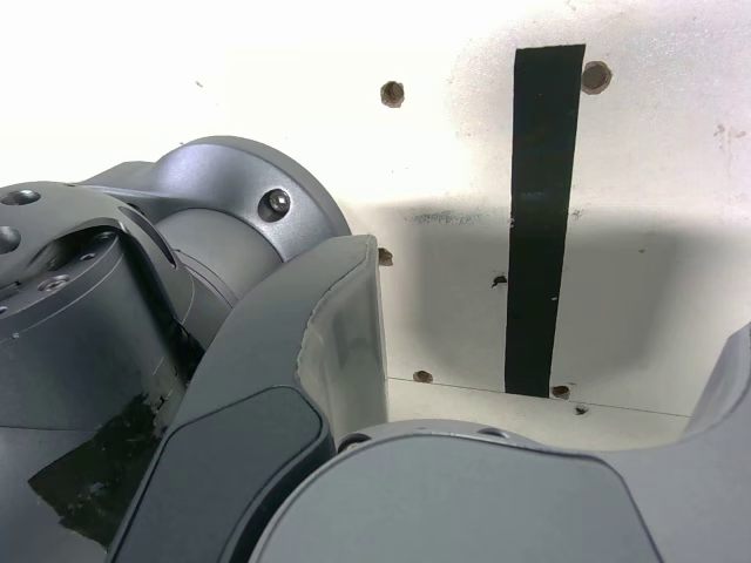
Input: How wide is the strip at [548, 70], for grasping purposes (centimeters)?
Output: 1.9 centimeters
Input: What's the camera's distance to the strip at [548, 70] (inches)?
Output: 5.6 inches
